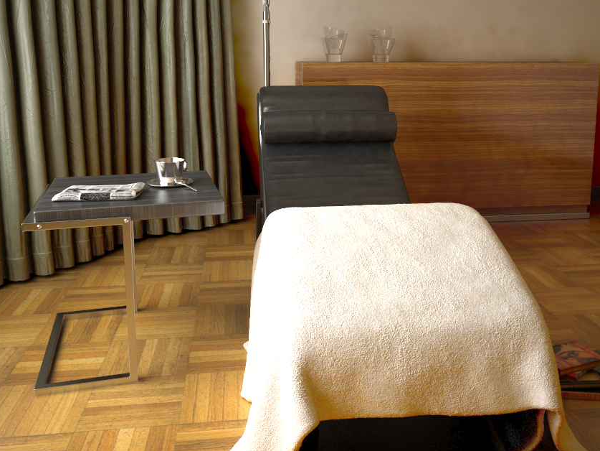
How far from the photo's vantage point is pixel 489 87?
3.37 m

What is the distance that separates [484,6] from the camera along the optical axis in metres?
3.68

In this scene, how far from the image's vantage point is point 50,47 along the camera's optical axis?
2.60 metres

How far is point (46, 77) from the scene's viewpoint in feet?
8.61

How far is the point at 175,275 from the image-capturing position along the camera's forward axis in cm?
279

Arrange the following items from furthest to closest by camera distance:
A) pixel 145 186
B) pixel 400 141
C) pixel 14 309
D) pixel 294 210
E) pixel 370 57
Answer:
pixel 370 57
pixel 400 141
pixel 14 309
pixel 145 186
pixel 294 210

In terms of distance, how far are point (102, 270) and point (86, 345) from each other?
2.48 ft

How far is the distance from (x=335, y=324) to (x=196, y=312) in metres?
1.12

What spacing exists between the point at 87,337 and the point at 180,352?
35 centimetres

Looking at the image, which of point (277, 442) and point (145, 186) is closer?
point (277, 442)

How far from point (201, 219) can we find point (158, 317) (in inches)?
45.8

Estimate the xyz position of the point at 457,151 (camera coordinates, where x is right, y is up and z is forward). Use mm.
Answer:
(871, 408, 3446)

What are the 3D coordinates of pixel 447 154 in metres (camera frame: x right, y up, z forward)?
(0.81, 0.39, 3.45)

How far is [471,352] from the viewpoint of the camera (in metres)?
1.39

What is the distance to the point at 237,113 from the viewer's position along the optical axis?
3482 mm

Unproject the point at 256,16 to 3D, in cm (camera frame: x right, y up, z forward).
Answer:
(-25, 120, 357)

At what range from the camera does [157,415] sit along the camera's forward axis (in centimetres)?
175

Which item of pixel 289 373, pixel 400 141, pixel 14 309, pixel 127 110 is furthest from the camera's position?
pixel 400 141

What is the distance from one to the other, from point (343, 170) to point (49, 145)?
49.2 inches

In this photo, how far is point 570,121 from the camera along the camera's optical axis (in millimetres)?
3467

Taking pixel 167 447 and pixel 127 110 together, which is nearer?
pixel 167 447

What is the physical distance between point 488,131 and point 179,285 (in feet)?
6.16

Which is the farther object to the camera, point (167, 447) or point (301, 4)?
point (301, 4)
